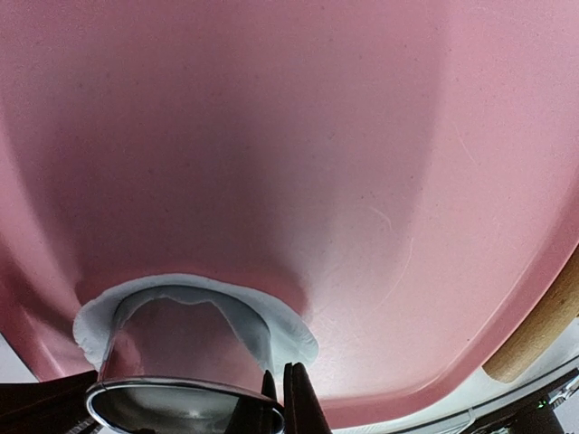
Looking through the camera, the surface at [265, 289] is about 3.3 inches away.
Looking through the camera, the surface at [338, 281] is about 3.4 inches away.
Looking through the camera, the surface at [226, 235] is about 2.9 inches away.
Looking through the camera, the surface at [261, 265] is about 3.1 inches away.
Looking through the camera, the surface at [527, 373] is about 8.5 inches away.
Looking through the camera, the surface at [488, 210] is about 3.1 inches away.
